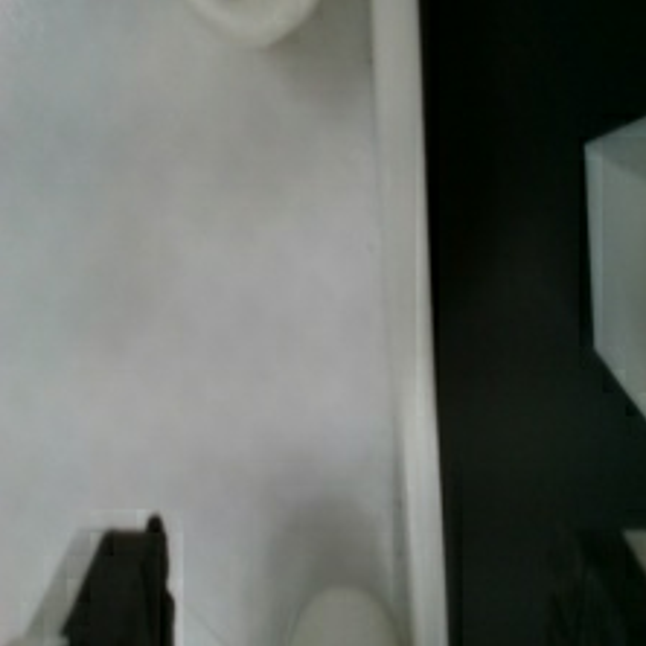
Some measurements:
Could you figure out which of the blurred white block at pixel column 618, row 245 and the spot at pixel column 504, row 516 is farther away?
the spot at pixel column 504, row 516
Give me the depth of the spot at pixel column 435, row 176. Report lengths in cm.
10.9 cm
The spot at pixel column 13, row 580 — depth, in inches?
5.1 in
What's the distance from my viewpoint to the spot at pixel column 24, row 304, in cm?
11.3 cm
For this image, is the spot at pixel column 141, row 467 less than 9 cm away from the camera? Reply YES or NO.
NO
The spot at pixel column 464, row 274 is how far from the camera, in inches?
4.5 in
